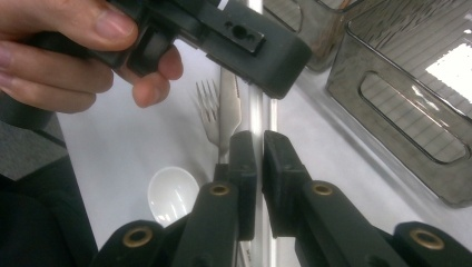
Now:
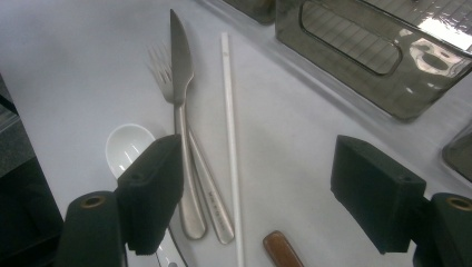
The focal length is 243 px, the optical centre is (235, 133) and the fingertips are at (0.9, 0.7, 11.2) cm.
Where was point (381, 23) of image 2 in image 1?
[449, 116]
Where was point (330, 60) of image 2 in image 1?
[379, 125]
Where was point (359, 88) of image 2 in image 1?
[406, 160]
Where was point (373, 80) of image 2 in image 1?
[423, 157]
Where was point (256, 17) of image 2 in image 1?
[308, 63]
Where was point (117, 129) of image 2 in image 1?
[160, 171]
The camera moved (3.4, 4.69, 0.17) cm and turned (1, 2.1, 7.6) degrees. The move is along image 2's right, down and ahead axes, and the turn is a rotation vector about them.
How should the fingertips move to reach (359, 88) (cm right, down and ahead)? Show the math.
Match in image 1: (406, 160)
Lens distortion: small
Without the rotation = (406, 160) rotated by (-1, -2.1, -7.6) degrees = (396, 142)
Disparity in y = 142 - 88 = 54 px
Pixels from centre = 142 - 133 = 9 px
Depth = (focal length * move down - pixels from centre * move ahead) / disparity = (243 * 4.69 - 9 * 0.17) / 54 = (1139.67 - 1.53) / 54 = 1138.14 / 54 = 21.1 cm
Right of the camera = (x - centre x) * depth / focal length = (359 - 235) * 21.1 / 243 = 10.8 cm
Down from the camera = (y - centre y) * depth / focal length = (88 - 133) * 21.1 / 243 = -3.9 cm
Offset = (right, down, depth) - fingertips = (10.8, -3.9, 21.1) - (0.9, 0.7, 11.2) = (9.9, -4.6, 9.9) cm
Between the fingers? no
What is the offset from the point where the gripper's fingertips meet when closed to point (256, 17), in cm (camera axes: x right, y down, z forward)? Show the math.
Match in image 1: (308, 63)
Lens distortion: small
Without the rotation = (308, 63) rotated by (-1, -2.1, -7.6) degrees = (289, 60)
Disparity in y = 60 - 17 = 43 px
Pixels from centre = 60 - 133 = -73 px
Depth = (focal length * move down - pixels from centre * move ahead) / disparity = (243 * 4.69 - (-73) * 0.17) / 43 = (1139.67 - (-12.41)) / 43 = 1152.08 / 43 = 26.8 cm
Right of the camera ≈ 2.3 cm
Down from the camera ≈ -12.9 cm
Offset = (right, down, depth) - fingertips = (2.3, -12.9, 26.8) - (0.9, 0.7, 11.2) = (1.4, -13.6, 15.6) cm
Between the fingers? no
